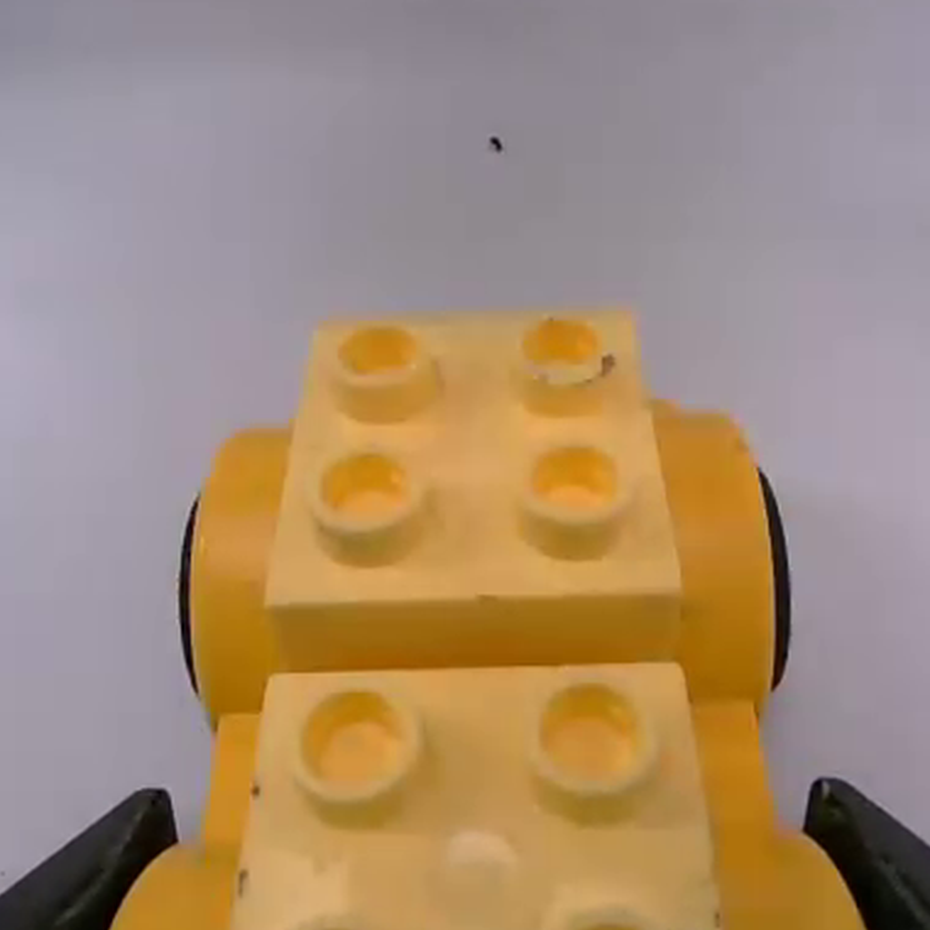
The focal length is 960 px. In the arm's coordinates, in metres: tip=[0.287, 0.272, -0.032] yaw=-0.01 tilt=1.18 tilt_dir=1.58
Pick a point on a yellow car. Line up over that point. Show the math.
Yellow car: pixel (473, 627)
Spot straight below the gripper: (494, 840)
Error right in the image ≈ 0.000 m
Error up in the image ≈ 0.004 m
Image right, in the arm's axes = (cos(yaw), sin(yaw)) = (cos(-0.01), sin(-0.01)) = (1.000, -0.010)
Image up, in the arm's axes = (-sin(yaw), cos(yaw)) = (0.010, 1.000)
Move = error right × image right + error up × image up = 0.000 × (1.000, -0.010) + 0.004 × (0.010, 1.000) = (0.000, 0.004) m
Target = tip + move = (0.287, 0.272) + (0.000, 0.004) = (0.287, 0.276) m
Length of the move = √(0.000² + 0.004²) = 0.004 m
Lined up to begin with (within 0.02 m)? 0.004 < 0.02, so yes
